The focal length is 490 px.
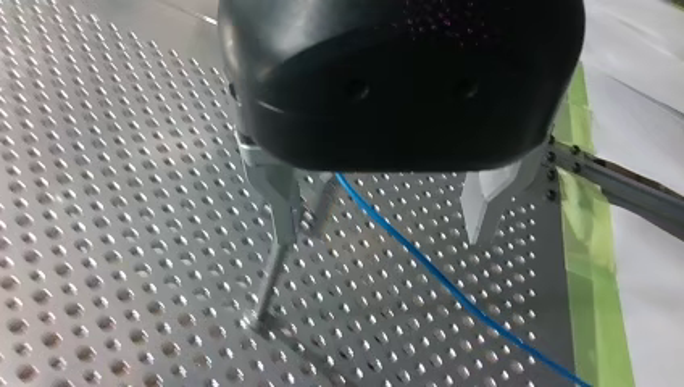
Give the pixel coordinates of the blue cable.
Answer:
(436,273)

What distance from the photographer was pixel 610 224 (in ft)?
1.550

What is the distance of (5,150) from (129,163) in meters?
0.079

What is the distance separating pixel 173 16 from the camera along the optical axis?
1.588 ft

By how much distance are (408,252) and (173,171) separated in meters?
0.190

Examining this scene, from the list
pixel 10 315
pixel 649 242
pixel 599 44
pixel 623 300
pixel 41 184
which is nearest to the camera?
pixel 10 315

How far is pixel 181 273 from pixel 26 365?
3.76 inches

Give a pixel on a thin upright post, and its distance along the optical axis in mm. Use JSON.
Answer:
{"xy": [270, 279], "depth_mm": 277}

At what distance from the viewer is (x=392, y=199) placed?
0.416 meters

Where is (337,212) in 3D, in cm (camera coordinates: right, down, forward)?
(-0.8, 0.3, 39.0)

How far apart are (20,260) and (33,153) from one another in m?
0.090

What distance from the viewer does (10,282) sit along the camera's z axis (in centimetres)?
28.8

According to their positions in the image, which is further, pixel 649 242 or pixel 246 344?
pixel 649 242

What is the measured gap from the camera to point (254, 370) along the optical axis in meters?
0.296

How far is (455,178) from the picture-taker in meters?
0.456

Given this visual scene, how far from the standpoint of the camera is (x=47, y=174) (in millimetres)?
336

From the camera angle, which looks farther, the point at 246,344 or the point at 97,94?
the point at 97,94

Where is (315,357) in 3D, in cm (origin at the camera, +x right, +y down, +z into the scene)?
(-2.1, 9.4, 31.2)

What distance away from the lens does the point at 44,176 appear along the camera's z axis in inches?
13.19
